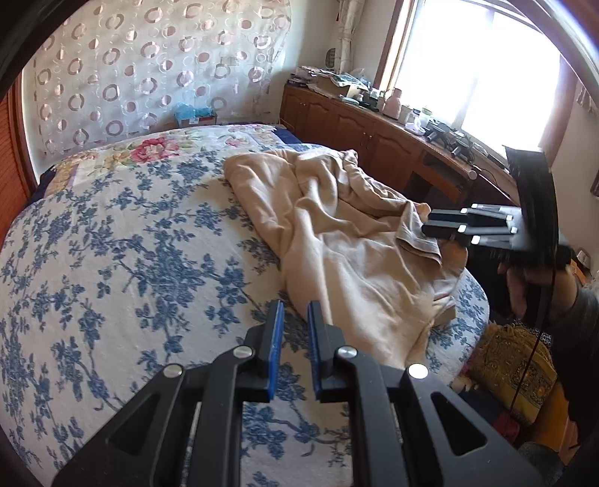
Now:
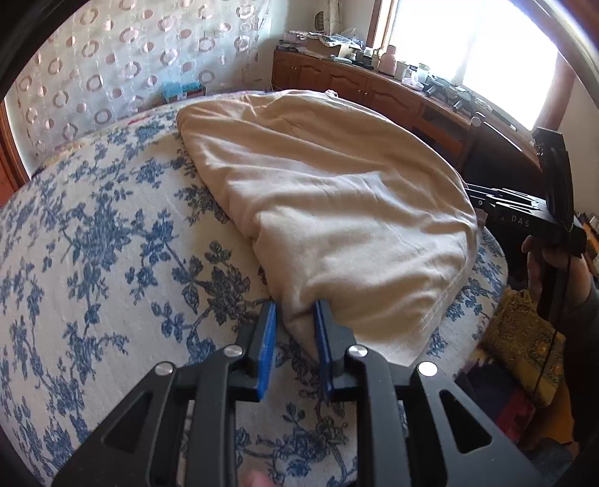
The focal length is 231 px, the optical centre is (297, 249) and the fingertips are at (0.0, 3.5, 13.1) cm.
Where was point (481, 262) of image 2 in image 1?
[467, 306]
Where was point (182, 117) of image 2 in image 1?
[231, 166]
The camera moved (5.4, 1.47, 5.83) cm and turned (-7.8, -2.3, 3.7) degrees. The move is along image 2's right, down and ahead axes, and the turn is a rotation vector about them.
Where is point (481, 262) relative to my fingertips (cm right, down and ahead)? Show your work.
Same point in image 1: (467, 306)
Lens distortion: too large to triangulate
Depth ≈ 18.4 cm
Right of the camera ≈ 19.3 cm
Down from the camera ≈ 1.4 cm
From the fingertips = (right, down, depth) - fingertips = (19.3, 1.4, 18.4) - (0.0, 3.5, 13.1) = (19.3, -2.1, 5.3) cm
Would closing now pinch that exact spot? no
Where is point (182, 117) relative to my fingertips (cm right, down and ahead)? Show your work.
Same point in image 1: (231, 166)
Lens distortion: too large to triangulate
Depth ≈ 23.1 cm
Right of the camera ≈ -14.6 cm
Down from the camera ≈ -16.7 cm
From the fingertips = (right, down, depth) - fingertips = (-14.6, -16.7, 23.1) - (0.0, 3.5, 13.1) = (-14.6, -20.2, 10.0) cm
Would closing now pinch that exact spot? no
